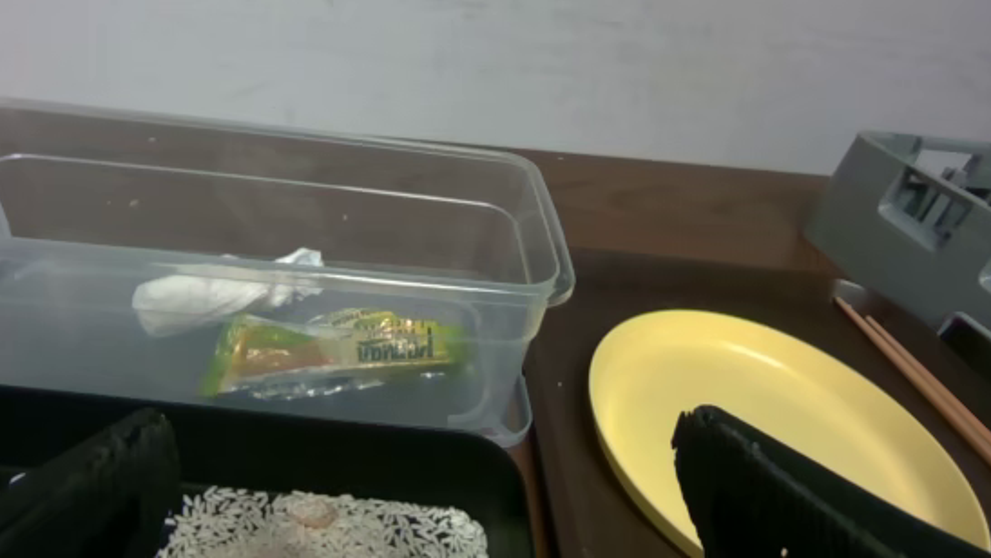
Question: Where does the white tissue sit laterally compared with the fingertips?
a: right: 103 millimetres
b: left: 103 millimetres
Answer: b: left: 103 millimetres

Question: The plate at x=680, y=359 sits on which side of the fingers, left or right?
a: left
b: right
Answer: b: right

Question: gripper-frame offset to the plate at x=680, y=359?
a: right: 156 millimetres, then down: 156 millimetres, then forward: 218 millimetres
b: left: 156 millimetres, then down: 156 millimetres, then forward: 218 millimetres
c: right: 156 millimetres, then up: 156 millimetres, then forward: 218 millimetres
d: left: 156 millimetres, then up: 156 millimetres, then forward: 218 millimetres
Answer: a: right: 156 millimetres, then down: 156 millimetres, then forward: 218 millimetres

